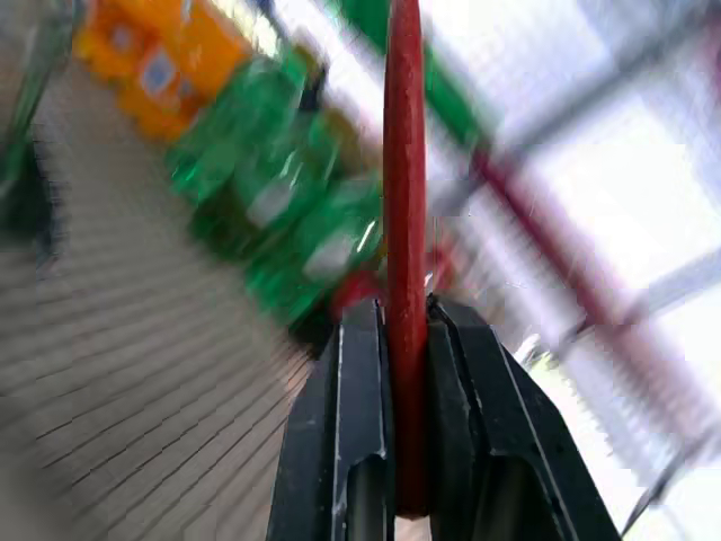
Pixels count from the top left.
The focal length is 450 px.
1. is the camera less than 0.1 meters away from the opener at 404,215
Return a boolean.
True
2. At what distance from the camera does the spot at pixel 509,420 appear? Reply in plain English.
Looks like 0.062 meters.
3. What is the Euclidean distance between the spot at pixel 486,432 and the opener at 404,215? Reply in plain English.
Straight line: 0.037 meters.
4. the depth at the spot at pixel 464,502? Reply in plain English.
Maybe 0.061 meters.
